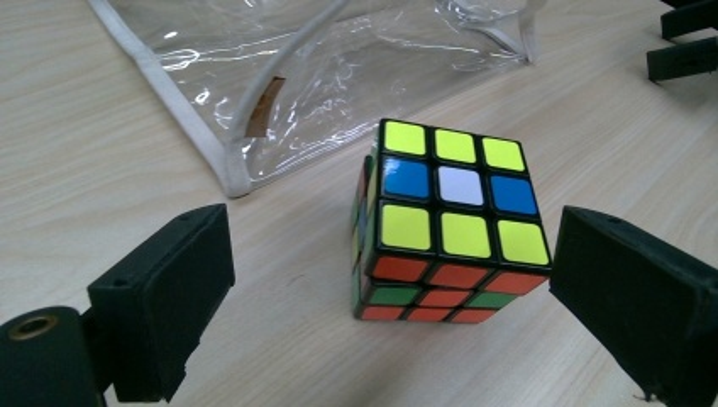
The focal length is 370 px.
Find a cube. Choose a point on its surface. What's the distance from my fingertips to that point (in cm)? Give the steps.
Where the fingertips would meet: pixel (390, 228), depth ~ 11.4 cm
Cube: pixel (449, 221), depth ~ 11.6 cm
Forward = object depth - fingertip depth = 11.6 - 11.4 = 0.2 cm
Right of the fingertips ~ 1.9 cm
Down from the fingertips ~ -0.2 cm
Straight-line distance = sqrt(forward**2 + right**2 + down**2) = sqrt(0.2**2 + 1.9**2 + (-0.2)**2) = 1.9 cm
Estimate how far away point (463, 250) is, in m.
0.111
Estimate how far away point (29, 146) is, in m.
0.173
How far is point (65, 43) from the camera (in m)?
0.217
